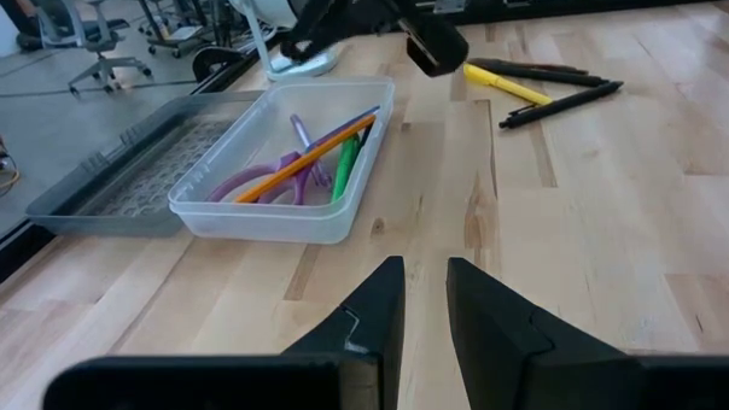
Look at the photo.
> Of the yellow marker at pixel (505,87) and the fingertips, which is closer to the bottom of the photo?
The fingertips are nearer the bottom of the photo than the yellow marker at pixel (505,87).
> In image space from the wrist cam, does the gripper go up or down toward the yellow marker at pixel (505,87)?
Head up to aim at the yellow marker at pixel (505,87).
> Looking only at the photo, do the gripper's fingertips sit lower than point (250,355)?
No.
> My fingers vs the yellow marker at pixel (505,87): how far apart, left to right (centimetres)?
For the yellow marker at pixel (505,87): 11.1 cm to the right.
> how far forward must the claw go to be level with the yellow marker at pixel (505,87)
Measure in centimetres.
33.6 cm in the pointing direction.
